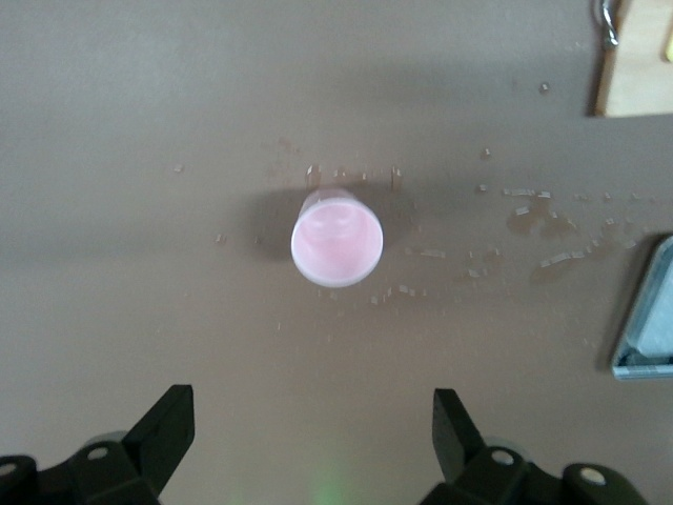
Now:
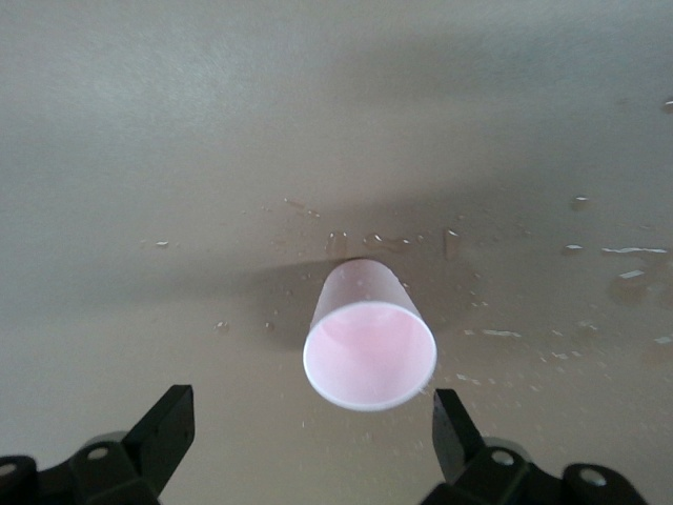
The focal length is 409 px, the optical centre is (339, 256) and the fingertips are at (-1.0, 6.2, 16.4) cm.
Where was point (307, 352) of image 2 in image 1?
[294, 237]
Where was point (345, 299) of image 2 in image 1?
[321, 199]
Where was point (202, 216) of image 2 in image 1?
[211, 149]
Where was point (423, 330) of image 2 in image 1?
[375, 227]
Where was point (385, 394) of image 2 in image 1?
[346, 274]
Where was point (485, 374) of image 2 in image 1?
[419, 286]
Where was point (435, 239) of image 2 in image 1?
[385, 176]
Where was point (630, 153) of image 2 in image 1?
[519, 120]
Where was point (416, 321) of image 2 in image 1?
[371, 220]
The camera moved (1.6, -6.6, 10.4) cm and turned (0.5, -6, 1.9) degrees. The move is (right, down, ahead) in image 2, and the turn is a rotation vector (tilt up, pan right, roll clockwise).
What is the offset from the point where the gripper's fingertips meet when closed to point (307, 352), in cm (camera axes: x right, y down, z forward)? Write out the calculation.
In image 1: (294, 237)
Lens distortion: small
Without the rotation = (294, 237) rotated by (-0.5, 6, -1.9) degrees = (336, 241)
Shift in y = 241 − 352 = -111 px
Pixels from centre = 241 − 256 = -15 px
Depth = (focal length × move down − pixels from centre × move ahead) ÷ shift = (409 × (-6.6) − (-15) × 10.4) ÷ (-111) = (-2699.4 − (-156)) ÷ (-111) = -2543.4 ÷ (-111) = 22.9 cm
Right of the camera = (x − centre x) × depth ÷ focal length = (307 − 339) × 22.9 ÷ 409 = -1.8 cm
Down from the camera = (y − centre y) × depth ÷ focal length = (352 − 256) × 22.9 ÷ 409 = 5.4 cm
Offset = (right, down, depth) − fingertips = (-1.8, 5.4, 22.9) − (-1.0, 6.2, 16.4) = (-0.8, -0.8, 6.5) cm
Would closing now pinch that exact spot? no
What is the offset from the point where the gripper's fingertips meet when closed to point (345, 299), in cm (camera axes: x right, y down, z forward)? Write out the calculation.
In image 1: (321, 199)
Lens distortion: small
Without the rotation = (321, 199) rotated by (-0.5, 6, -1.9) degrees = (362, 203)
Shift in y = 203 − 299 = -96 px
Pixels from centre = 203 − 256 = -53 px
Depth = (focal length × move down − pixels from centre × move ahead) ÷ shift = (409 × (-6.6) − (-53) × 10.4) ÷ (-96) = (-2699.4 − (-551.2)) ÷ (-96) = -2148.2 ÷ (-96) = 22.4 cm
Right of the camera = (x − centre x) × depth ÷ focal length = (345 − 339) × 22.4 ÷ 409 = 0.3 cm
Down from the camera = (y − centre y) × depth ÷ focal length = (299 − 256) × 22.4 ÷ 409 = 2.4 cm
Offset = (right, down, depth) − fingertips = (0.3, 2.4, 22.4) − (-1.0, 6.2, 16.4) = (1.3, -3.8, 6.0) cm
Would closing now pinch that exact spot? no
